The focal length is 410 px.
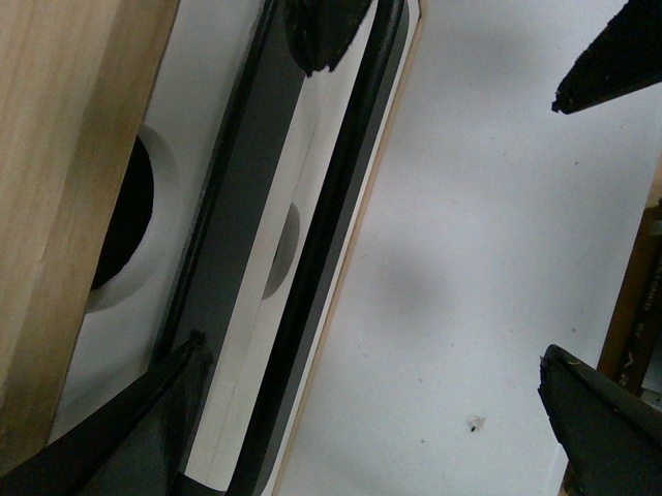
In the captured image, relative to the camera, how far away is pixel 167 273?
9.8 centimetres

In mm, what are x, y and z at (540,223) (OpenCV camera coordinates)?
(124, -18, 244)

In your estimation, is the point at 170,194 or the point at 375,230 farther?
the point at 375,230

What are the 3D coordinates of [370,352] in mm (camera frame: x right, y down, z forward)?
(26, 63, 264)

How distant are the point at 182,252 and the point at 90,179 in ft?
0.10

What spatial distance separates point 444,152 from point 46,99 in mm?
230

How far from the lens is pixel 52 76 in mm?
65

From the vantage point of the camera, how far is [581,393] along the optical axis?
0.09m

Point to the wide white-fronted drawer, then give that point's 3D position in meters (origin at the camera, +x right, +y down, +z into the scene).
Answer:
(197, 103), at (-0.030, -0.034, 0.092)

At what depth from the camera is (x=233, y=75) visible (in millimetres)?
100

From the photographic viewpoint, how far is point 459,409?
9.78 inches

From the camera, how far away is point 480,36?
0.850 ft

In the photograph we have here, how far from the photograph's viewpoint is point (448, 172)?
25.8 centimetres

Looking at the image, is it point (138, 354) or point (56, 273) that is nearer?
point (56, 273)

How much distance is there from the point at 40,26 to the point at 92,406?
0.07 metres

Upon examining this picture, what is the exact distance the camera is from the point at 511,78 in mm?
253

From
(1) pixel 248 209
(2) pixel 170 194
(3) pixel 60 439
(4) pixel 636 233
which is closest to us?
(3) pixel 60 439
